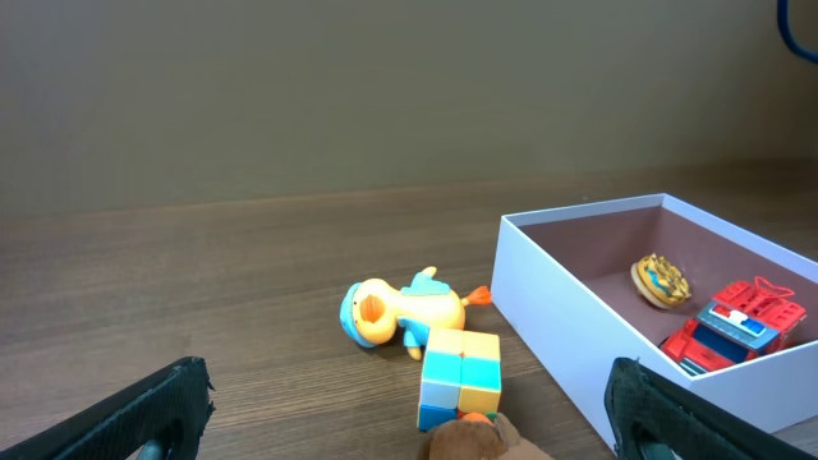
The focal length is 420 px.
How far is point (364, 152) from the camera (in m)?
0.612
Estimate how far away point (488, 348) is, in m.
0.280
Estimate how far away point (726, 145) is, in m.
0.781
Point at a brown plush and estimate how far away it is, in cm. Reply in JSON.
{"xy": [462, 440], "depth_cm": 20.7}
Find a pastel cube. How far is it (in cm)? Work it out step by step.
Position in the image: (481, 344)
Opposite edges: (463, 343), (498, 347)
Span in the image = sqrt((498 - 463)^2 + (347 - 343)^2) = 35 px
Physical span: about 2.4 cm
Depth = focal length * physical span / span in the image = 420 * 2.4 / 35 = 28.8 cm
